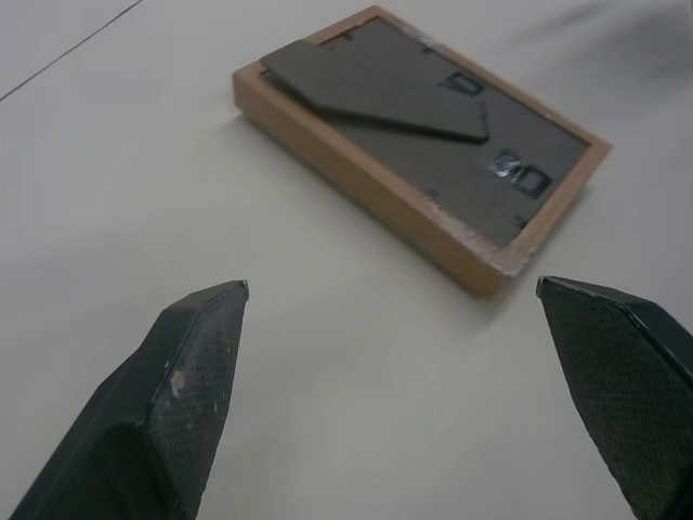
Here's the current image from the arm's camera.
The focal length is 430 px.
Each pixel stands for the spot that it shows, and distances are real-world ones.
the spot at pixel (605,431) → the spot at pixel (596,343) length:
1.6 centimetres
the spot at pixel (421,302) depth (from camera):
18.3 centimetres
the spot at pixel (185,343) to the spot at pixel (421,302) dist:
12.9 centimetres
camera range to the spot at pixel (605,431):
7.7 centimetres
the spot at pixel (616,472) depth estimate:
7.4 centimetres
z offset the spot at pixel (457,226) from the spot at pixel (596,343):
10.8 centimetres
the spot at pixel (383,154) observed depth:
20.4 centimetres
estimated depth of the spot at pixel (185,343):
6.7 centimetres
